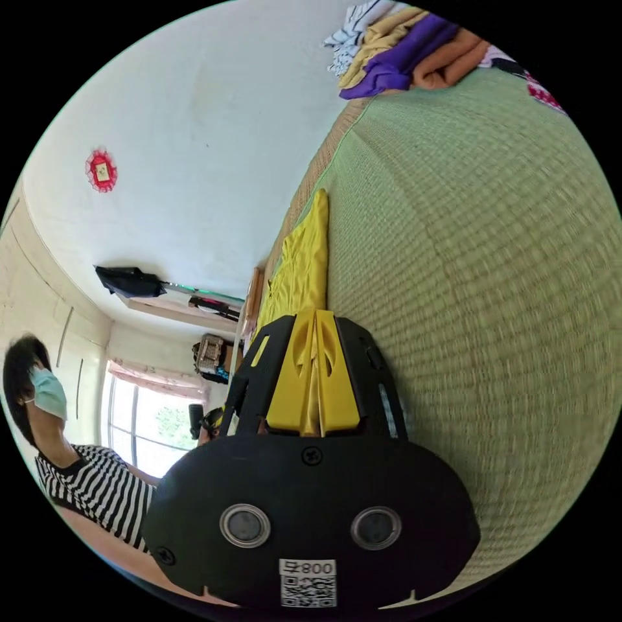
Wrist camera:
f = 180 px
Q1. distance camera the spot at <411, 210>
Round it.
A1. 14 cm

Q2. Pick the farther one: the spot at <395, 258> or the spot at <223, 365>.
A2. The spot at <223, 365>

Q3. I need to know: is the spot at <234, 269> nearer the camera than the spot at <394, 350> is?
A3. No

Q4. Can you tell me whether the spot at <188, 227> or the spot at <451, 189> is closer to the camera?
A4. The spot at <451, 189>

